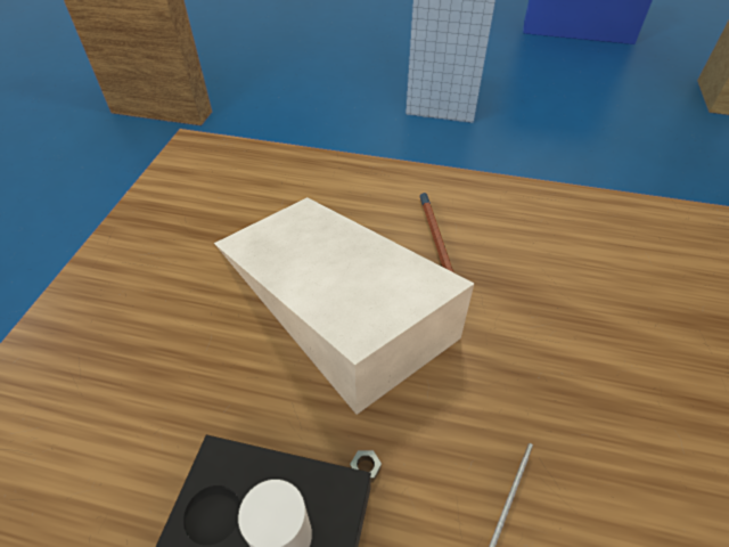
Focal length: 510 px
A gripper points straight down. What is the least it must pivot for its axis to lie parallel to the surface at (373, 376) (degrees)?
0 degrees
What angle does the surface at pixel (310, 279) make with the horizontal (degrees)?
17 degrees
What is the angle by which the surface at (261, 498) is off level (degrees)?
0 degrees
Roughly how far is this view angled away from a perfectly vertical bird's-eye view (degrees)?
41 degrees
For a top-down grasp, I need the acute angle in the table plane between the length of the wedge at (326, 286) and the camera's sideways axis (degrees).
52 degrees
